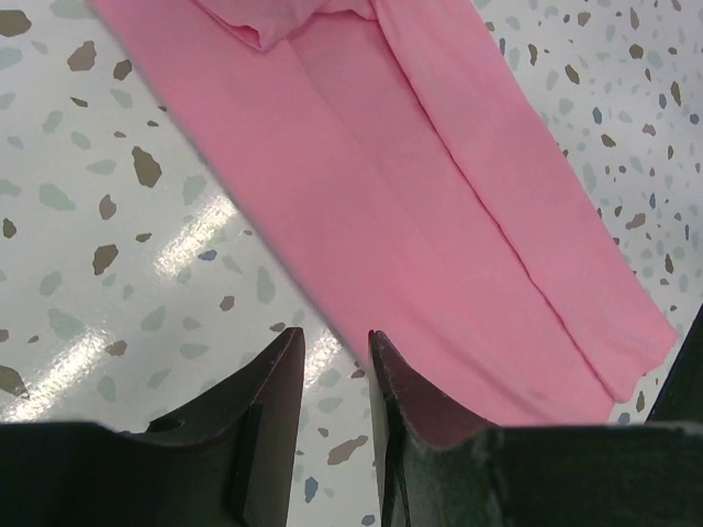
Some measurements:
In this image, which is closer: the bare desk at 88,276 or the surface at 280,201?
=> bare desk at 88,276
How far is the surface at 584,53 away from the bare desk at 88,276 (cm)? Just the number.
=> 45.1
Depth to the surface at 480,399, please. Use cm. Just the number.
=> 32.5
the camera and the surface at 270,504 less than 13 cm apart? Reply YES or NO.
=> YES
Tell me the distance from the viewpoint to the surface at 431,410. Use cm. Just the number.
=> 8.0
